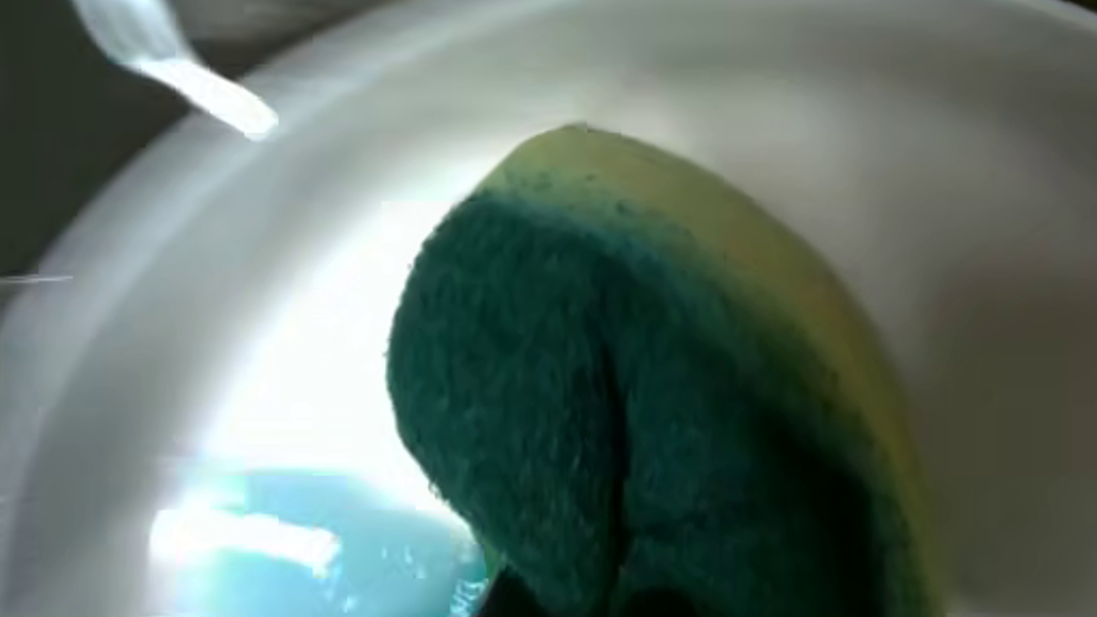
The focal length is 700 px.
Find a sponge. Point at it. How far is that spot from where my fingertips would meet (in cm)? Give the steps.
Where the fingertips would meet: at (581, 560), depth ≈ 9.5 cm
Sponge: at (641, 380), depth ≈ 8.1 cm
Ahead = object depth - fingertip depth = 8.1 - 9.5 = -1.4 cm
Right of the fingertips ≈ 0.7 cm
Down from the fingertips ≈ -2.6 cm
Straight-line distance = √(ahead² + right² + down²) = √((-1.4)² + 0.7² + (-2.6)²) = 3.0 cm
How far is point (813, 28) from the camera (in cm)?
8.6
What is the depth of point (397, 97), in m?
0.087
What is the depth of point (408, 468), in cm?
9.7
